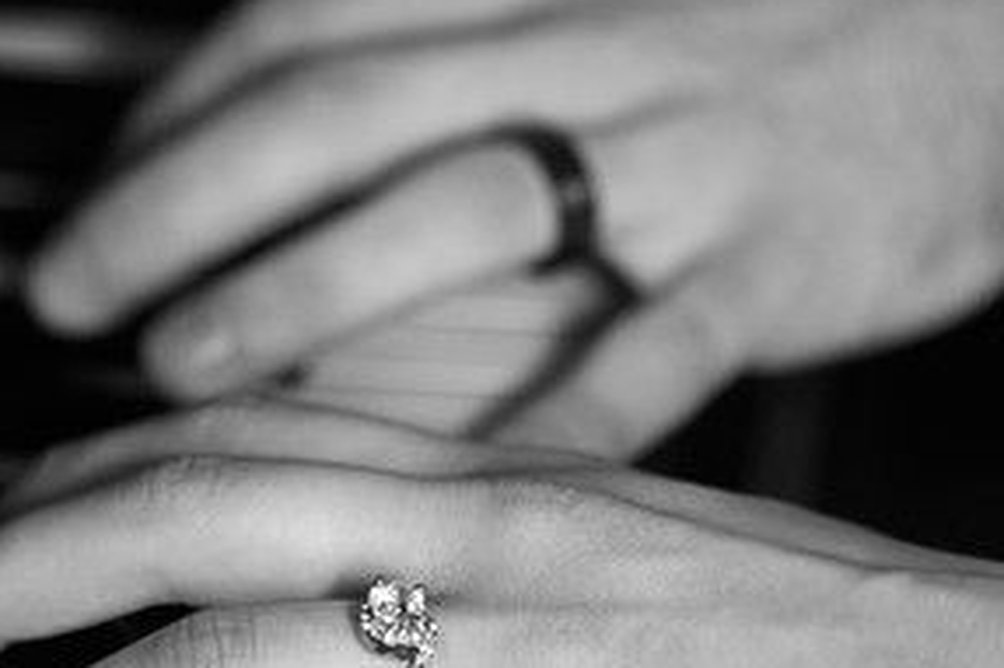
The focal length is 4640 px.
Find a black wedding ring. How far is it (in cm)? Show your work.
Pixel: (561, 190)
Opposite edges: (529, 120), (585, 257)
Size in pixels = √((585 - 529)² + (257 - 120)²) = 148 px
Physical size ≈ 2.1 cm
Depth = focal length · physical size / size in pixels = 4640 · 2.1 / 148 = 65.8 cm
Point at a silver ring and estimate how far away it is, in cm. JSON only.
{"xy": [400, 638], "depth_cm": 55.1}
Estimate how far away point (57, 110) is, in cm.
72.6
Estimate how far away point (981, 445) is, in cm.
71.6
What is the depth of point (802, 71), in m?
0.709
